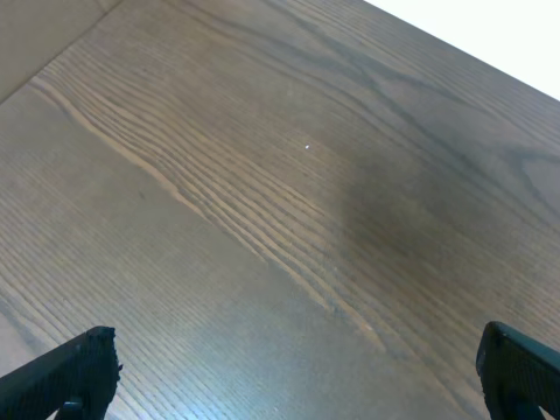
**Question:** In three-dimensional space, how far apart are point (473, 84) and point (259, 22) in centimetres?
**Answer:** 27.9 cm

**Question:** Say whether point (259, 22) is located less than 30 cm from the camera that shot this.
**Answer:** No

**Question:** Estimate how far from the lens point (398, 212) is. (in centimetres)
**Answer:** 39.4 cm

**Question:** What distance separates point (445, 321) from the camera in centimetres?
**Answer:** 35.3 cm

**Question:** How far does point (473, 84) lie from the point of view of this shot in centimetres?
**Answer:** 44.7 cm

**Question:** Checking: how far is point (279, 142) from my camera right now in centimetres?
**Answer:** 42.9 cm

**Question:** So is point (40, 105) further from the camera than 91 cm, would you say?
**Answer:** No

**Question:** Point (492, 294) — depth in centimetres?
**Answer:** 36.0 cm

